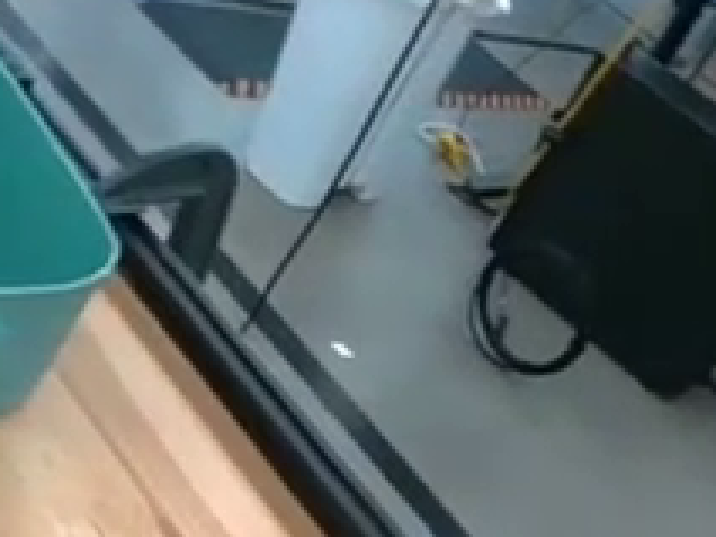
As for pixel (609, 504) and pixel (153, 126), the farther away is pixel (153, 126).
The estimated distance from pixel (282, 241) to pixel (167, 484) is 6 ft.
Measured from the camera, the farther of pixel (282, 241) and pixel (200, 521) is pixel (282, 241).
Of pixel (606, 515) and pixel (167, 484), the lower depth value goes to pixel (167, 484).
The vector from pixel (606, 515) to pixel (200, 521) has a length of 6 ft.
